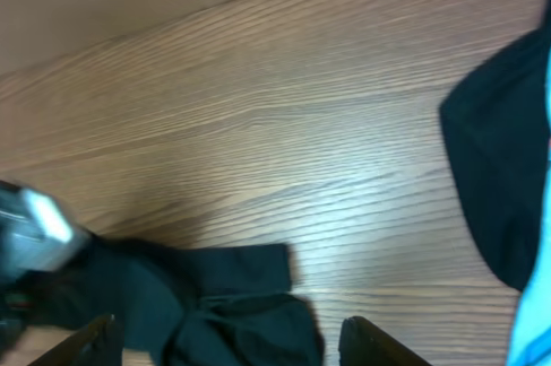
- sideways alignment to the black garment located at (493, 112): 26.0 centimetres to the right
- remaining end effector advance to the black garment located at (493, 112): 29.4 centimetres
